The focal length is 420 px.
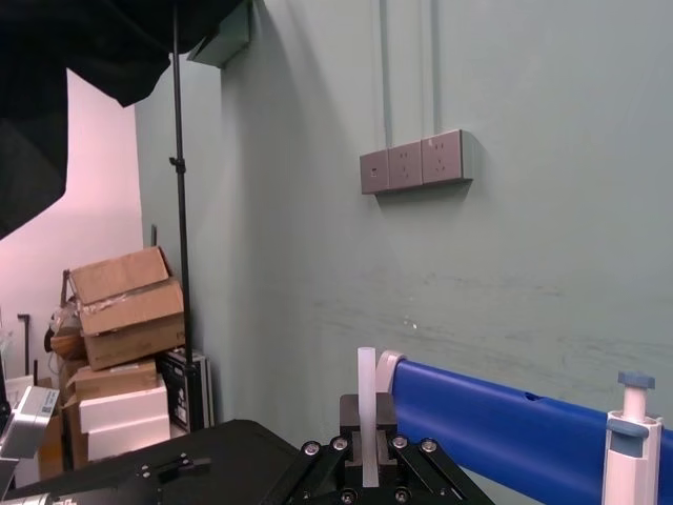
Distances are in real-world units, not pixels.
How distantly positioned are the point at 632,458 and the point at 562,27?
623mm

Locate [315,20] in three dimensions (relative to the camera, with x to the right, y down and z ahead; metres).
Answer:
(-0.063, -0.613, 1.056)

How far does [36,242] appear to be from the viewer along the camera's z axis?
2.153 metres

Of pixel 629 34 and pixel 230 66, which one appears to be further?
pixel 230 66

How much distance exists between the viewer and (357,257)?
100.0 cm

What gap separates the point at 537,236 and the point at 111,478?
2.630ft

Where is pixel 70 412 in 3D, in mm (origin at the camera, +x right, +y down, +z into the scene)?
(-1033, 590, 1572)

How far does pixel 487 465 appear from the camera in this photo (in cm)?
31.3

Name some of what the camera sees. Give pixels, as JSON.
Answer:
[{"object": "rod", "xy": [367, 384]}]

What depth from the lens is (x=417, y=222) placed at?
84.9 cm

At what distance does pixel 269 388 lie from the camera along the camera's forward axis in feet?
4.520

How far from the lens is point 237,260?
149.6 centimetres

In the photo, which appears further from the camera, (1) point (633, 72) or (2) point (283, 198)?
(2) point (283, 198)

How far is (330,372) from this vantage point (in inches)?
43.95

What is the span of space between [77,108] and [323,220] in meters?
1.944

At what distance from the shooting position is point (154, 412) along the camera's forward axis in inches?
63.27

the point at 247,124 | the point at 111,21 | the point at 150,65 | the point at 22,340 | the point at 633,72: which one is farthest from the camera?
the point at 22,340

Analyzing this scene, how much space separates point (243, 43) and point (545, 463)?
1.397 meters
